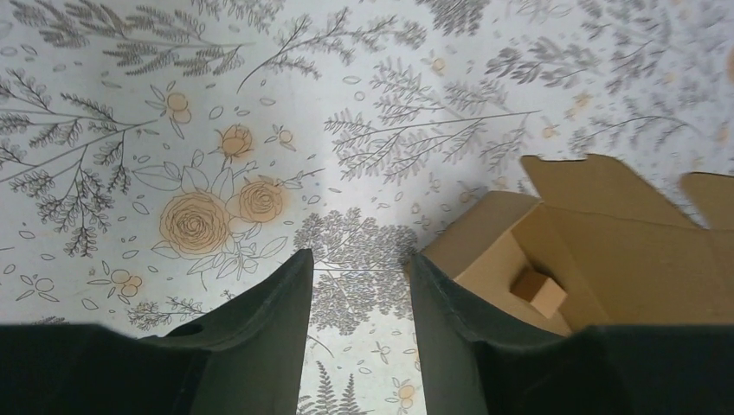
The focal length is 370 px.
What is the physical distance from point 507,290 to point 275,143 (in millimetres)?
213

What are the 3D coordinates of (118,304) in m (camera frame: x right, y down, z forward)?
(-0.149, 0.055, 0.218)

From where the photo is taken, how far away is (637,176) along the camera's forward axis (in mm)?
151

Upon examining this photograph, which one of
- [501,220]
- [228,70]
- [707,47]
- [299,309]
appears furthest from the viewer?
[707,47]

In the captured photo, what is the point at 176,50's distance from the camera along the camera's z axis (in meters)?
0.209

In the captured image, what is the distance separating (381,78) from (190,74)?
0.117m

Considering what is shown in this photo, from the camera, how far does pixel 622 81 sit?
31.0cm

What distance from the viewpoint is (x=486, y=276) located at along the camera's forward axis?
0.962 feet

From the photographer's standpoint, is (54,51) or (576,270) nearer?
(54,51)

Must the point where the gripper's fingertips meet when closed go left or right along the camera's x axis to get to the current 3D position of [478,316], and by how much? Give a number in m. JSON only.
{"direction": "right", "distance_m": 0.027}

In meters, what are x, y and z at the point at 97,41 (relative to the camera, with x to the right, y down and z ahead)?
(-0.146, -0.091, 0.198)

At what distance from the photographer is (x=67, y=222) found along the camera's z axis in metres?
0.205

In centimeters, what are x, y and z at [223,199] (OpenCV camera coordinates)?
(-8.9, -0.8, 22.8)

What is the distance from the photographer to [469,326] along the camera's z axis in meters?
0.077

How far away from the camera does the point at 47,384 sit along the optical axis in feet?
0.099

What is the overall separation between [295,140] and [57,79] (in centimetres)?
12.8

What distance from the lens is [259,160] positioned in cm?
23.1

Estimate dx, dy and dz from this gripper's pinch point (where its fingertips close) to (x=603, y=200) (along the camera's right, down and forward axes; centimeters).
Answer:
(11.7, -2.4, 3.1)

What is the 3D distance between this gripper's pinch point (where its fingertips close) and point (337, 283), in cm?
11.5

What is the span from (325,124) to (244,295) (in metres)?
0.163

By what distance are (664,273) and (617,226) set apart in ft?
0.111

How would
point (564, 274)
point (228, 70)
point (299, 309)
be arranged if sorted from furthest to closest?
point (564, 274) → point (228, 70) → point (299, 309)

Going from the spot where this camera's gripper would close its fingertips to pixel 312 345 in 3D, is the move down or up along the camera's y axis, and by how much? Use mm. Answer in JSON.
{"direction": "down", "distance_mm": 75}

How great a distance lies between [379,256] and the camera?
0.264 meters

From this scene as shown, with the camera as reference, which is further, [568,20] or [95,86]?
[568,20]

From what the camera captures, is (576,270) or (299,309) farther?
(576,270)

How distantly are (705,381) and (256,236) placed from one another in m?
0.229
